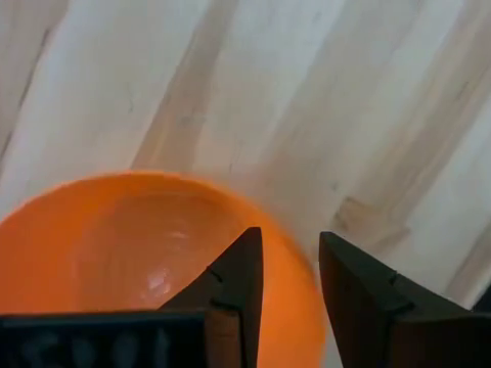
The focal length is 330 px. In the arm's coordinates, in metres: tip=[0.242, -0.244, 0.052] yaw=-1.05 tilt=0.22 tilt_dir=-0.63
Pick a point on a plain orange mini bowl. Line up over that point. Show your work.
Plain orange mini bowl: pixel (130, 267)
Where the gripper would land: (268, 205)
Offset right in the image ≈ -0.062 m
Offset up in the image ≈ -0.026 m
Image right, in the arm's axes = (cos(yaw), sin(yaw)) = (cos(-1.05), sin(-1.05)) = (0.498, -0.867)
Image up, in the arm's axes = (-sin(yaw), cos(yaw)) = (0.867, 0.498)
Move = offset right × image right + offset up × image up = -0.062 × (0.498, -0.867) + (-0.026) × (0.867, 0.498) = (-0.053, 0.041) m
Goal = tip + move = (0.242, -0.244) + (-0.053, 0.041) = (0.189, -0.203) m
Distance to move = √((-0.053)² + 0.041²) = 0.067 m
Lined up already (within 0.02 m)? 0.067 ≥ 0.02, so no
